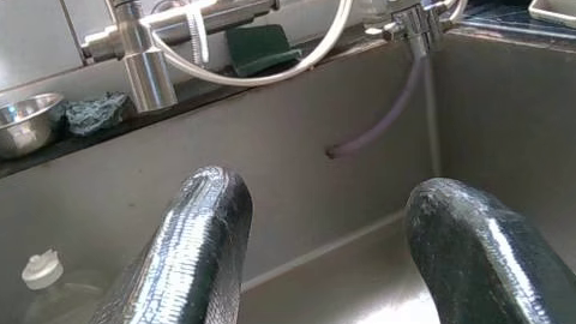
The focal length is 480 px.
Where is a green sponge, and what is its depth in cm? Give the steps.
Pixel: (259, 48)
Edge pixels: (231, 55), (288, 42)
Size in the image = √((288 - 231)² + (55 - 42)²) = 58 px
Physical size ≈ 6.2 cm
Distance = focal length · physical size / size in the image = 480 · 6.2 / 58 = 51.3 cm
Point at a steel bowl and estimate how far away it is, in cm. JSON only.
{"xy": [19, 129], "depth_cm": 40.6}
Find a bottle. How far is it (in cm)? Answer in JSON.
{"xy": [67, 299], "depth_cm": 39.7}
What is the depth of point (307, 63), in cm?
47.9
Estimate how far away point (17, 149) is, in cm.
41.2
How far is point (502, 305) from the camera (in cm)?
6.4
